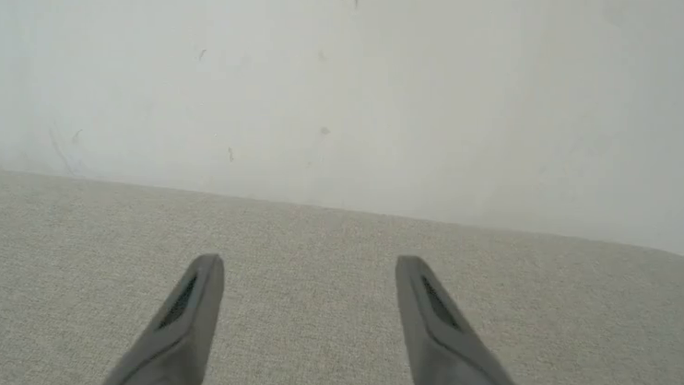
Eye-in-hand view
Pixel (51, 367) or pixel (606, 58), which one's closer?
pixel (51, 367)
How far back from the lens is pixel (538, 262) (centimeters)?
approx. 41.5 cm
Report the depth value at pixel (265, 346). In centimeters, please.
approx. 27.8 cm
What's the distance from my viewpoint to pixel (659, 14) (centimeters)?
approx. 45.8 cm
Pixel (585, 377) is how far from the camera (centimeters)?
approx. 29.1 cm
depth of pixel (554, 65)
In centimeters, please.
approx. 49.3 cm
